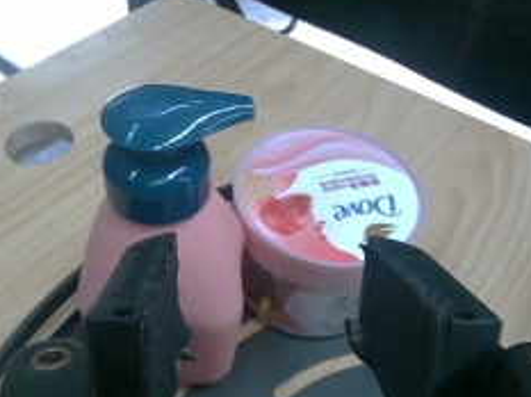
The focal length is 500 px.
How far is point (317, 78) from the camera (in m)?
0.431
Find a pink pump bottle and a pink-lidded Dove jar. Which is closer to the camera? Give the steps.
Pink pump bottle: pixel (160, 117), depth ≈ 16.1 cm
Pink-lidded Dove jar: pixel (324, 188), depth ≈ 24.7 cm
Comparison: 16.1 < 24.7
Closer to the camera: pink pump bottle
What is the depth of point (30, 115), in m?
0.388
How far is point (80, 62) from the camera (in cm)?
43.3
